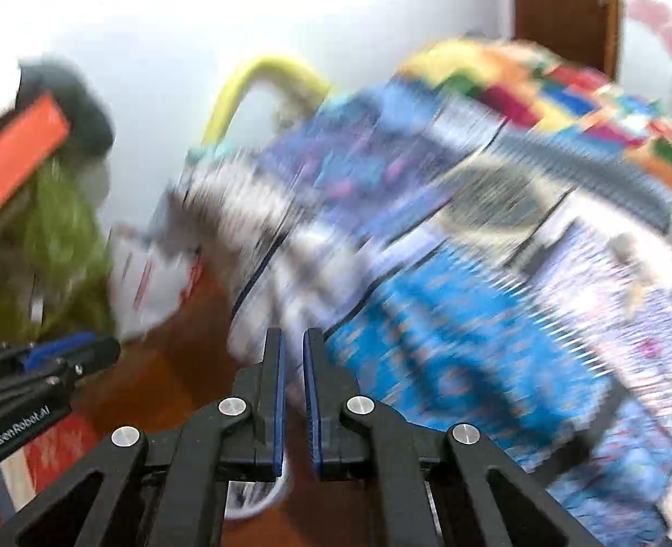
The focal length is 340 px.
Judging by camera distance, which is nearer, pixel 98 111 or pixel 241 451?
pixel 241 451

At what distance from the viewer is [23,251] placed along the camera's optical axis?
1.440 ft

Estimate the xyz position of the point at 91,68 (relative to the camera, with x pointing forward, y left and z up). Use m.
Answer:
(0.654, 0.684, 0.593)

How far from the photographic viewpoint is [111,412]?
28.38 inches

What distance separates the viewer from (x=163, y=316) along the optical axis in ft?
2.980

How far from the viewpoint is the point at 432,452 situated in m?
0.068

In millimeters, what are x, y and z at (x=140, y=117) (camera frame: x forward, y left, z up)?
(853, 599, 490)

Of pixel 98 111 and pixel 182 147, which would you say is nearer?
pixel 98 111

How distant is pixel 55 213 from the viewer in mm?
466

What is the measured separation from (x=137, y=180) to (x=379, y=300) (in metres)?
0.988

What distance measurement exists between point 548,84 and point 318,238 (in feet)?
2.585

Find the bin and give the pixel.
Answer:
(256, 498)

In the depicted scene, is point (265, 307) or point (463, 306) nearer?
point (463, 306)

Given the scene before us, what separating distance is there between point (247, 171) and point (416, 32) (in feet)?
5.332

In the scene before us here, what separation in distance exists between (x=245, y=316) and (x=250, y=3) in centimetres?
109.9

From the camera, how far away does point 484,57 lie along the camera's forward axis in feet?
2.176

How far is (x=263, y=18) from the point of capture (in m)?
0.936

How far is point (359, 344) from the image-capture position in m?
0.340
